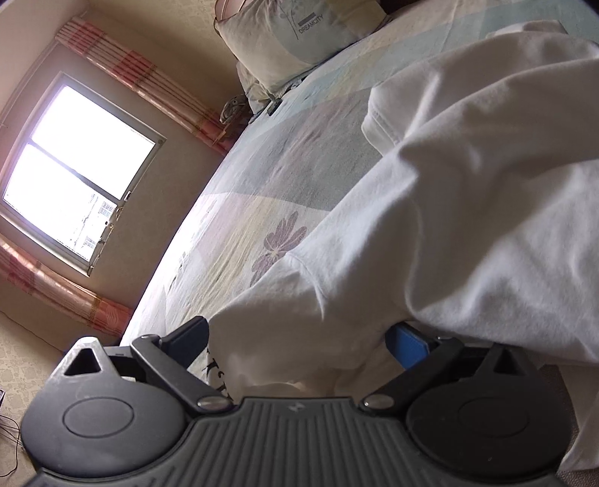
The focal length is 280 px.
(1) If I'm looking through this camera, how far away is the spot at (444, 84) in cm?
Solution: 12.5
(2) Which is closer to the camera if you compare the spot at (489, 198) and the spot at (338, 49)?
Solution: spot at (489, 198)
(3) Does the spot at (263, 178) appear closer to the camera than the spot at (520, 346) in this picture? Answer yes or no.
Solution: no
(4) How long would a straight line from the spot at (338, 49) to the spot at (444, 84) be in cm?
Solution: 78.2
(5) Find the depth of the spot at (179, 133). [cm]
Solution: 213.2
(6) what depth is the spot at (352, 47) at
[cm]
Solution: 65.7
